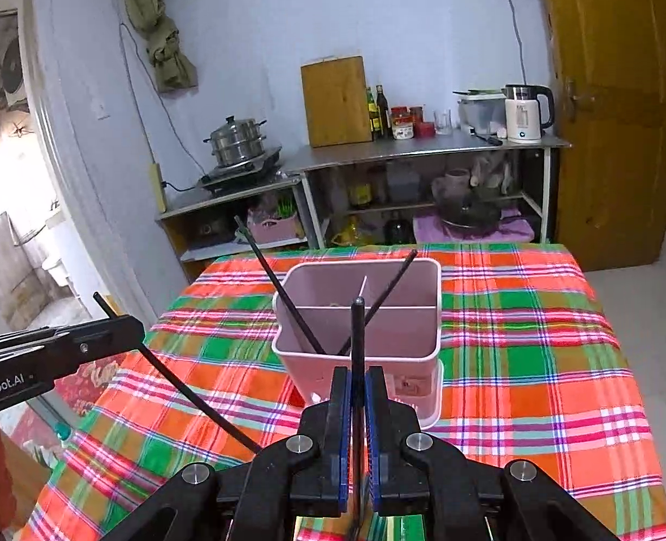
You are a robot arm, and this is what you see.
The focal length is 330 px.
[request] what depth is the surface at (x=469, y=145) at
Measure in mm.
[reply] about 1154 millimeters
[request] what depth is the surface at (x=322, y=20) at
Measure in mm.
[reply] about 1312 millimeters
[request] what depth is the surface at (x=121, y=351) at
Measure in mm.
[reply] about 150 millimeters
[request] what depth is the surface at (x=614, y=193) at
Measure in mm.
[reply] about 1163 millimeters
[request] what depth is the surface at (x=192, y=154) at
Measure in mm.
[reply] about 1712 millimeters
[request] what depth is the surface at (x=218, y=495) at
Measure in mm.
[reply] about 62 millimeters
